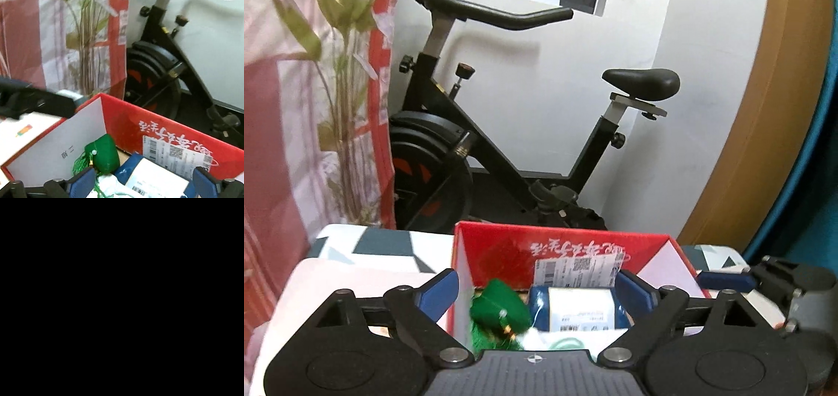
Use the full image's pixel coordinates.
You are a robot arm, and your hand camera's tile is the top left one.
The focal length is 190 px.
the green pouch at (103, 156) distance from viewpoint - 31 cm
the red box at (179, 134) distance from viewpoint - 30 cm
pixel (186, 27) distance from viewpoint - 100 cm
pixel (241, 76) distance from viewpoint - 90 cm
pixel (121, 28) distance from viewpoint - 76 cm
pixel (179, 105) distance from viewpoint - 91 cm
